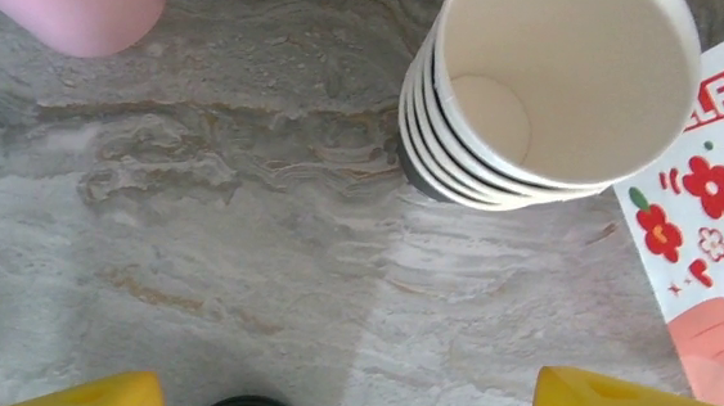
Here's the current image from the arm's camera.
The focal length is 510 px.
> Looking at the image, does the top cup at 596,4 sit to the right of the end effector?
Yes.
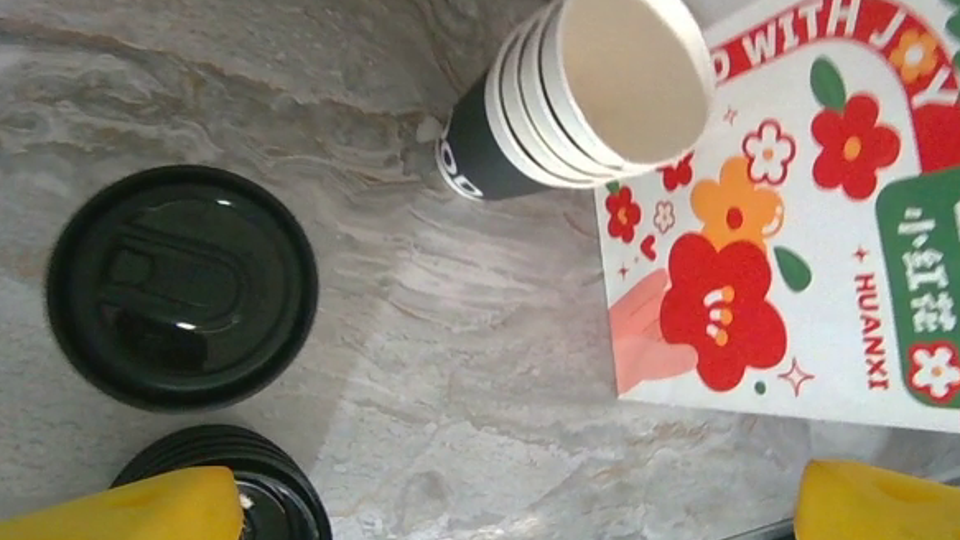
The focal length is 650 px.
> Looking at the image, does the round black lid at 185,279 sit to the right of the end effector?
No.
